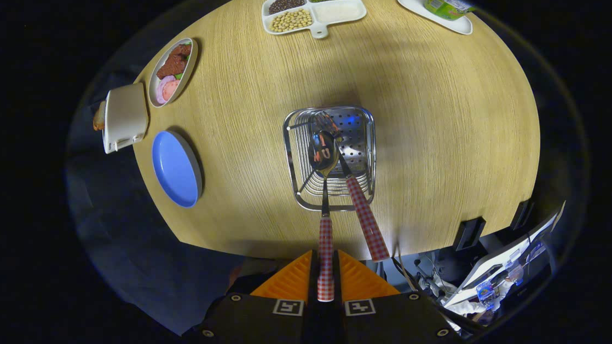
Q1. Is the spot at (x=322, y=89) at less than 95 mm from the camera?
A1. no

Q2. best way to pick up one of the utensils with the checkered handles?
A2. Grip it by the checkered handle and lift gently.

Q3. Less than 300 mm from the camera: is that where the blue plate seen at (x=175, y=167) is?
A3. no

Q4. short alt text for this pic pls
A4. Gripper over a wooden table with utensils in a metal basket

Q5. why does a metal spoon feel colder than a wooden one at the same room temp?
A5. Metal conducts heat away from your hand faster than wood does.

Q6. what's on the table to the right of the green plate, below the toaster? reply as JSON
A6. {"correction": "the plate below the toaster is blue, not green", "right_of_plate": "a metal wire basket with utensils in it"}

